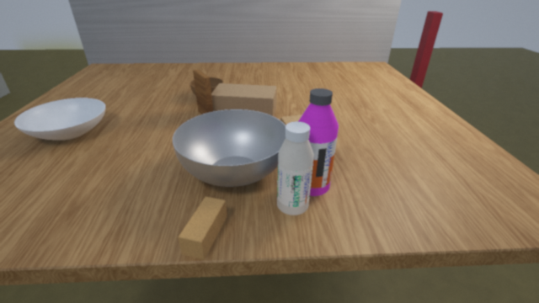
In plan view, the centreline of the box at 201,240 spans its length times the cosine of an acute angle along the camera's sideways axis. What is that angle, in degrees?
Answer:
75
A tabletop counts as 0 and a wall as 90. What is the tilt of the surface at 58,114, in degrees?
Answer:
42
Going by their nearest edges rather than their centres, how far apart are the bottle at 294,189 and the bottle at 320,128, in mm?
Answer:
6
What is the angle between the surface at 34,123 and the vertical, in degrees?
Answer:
46
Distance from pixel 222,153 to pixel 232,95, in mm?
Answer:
165
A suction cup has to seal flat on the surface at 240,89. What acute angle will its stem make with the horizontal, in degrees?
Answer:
90
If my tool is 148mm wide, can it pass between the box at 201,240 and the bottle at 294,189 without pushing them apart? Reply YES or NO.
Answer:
NO
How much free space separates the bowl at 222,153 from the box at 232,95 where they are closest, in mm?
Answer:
103
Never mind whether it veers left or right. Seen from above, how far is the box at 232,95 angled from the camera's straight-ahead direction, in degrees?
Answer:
83
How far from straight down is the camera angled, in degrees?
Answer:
58
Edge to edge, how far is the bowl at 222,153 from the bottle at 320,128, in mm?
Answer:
13
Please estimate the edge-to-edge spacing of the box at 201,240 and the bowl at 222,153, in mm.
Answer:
24
